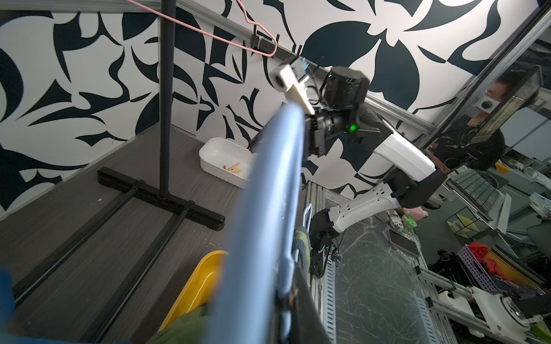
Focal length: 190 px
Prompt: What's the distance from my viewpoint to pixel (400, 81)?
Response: Along the camera's viewing axis, pixel (400, 81) is 25 in out.

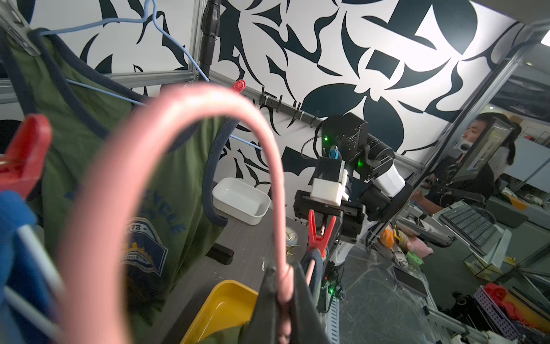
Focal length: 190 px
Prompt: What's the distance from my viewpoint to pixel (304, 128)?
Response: Along the camera's viewing axis, pixel (304, 128) is 32 in out.

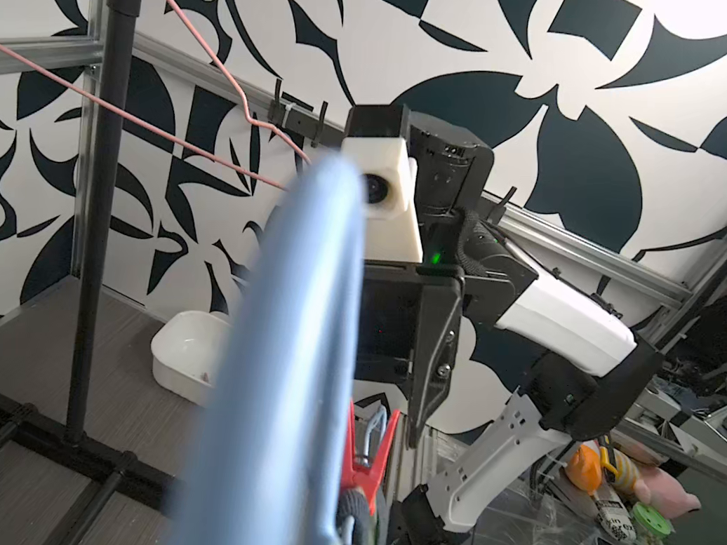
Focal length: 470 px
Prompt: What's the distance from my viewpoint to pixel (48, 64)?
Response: Along the camera's viewing axis, pixel (48, 64) is 26 in out.

